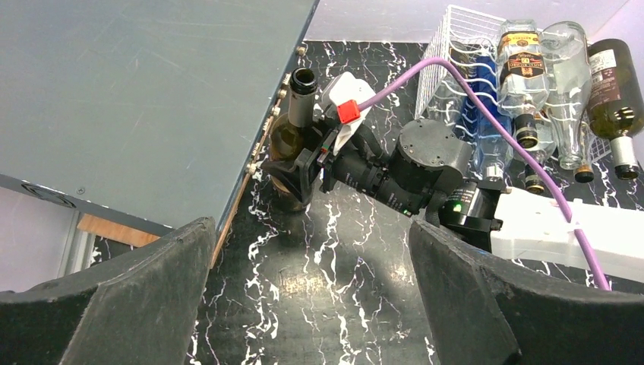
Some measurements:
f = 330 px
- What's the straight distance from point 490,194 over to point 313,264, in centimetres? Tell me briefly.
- The segment joining point 490,194 and point 313,264 has a length of 30 cm.
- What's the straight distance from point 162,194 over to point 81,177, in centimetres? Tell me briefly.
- The segment joining point 162,194 and point 81,177 has a length of 6 cm.
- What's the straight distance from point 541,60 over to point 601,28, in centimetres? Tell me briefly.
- The segment joining point 541,60 and point 601,28 has a length of 48 cm.
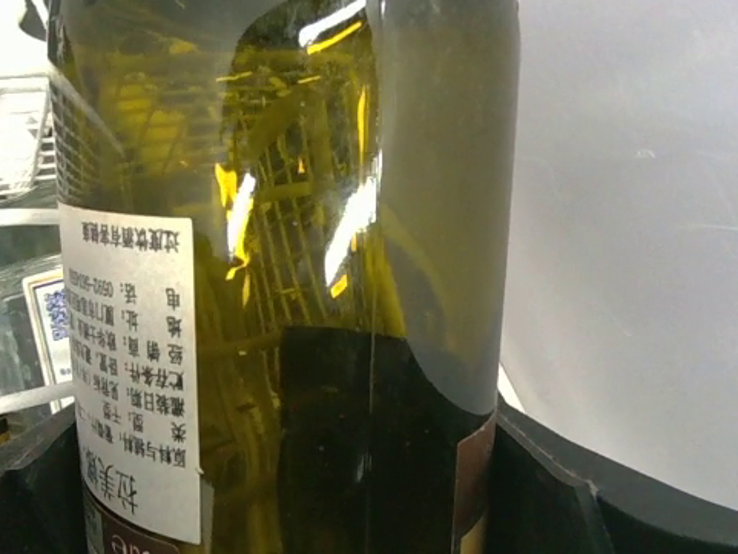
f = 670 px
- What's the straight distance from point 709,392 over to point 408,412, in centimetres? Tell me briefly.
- The segment joining point 709,392 and point 408,412 has a length of 26 cm.
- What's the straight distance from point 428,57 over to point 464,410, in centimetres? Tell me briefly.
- The segment joining point 428,57 and point 464,410 has a length of 5 cm.
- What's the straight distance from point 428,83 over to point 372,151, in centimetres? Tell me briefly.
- The segment joining point 428,83 and point 372,151 has a length of 1 cm.
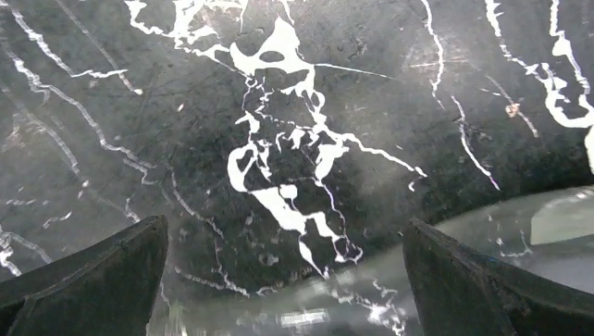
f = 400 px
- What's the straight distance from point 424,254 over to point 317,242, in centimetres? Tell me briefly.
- The segment joining point 424,254 and point 317,242 has a length of 7 cm.
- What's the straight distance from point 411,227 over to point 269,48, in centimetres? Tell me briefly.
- The segment joining point 411,227 and point 269,48 has a length of 9 cm.
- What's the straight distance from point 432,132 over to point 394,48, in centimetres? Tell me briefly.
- The segment joining point 432,132 and point 394,48 has a length of 4 cm.
